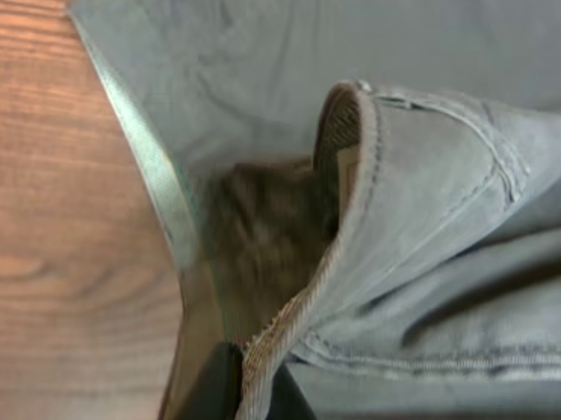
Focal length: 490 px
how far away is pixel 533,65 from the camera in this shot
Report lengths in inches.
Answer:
13.9
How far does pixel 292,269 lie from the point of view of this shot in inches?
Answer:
12.3
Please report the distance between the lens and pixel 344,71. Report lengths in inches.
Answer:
12.8
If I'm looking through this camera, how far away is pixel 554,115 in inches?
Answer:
13.6
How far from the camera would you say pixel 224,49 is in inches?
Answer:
12.1
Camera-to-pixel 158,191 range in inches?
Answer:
12.1
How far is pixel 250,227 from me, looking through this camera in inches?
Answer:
12.3
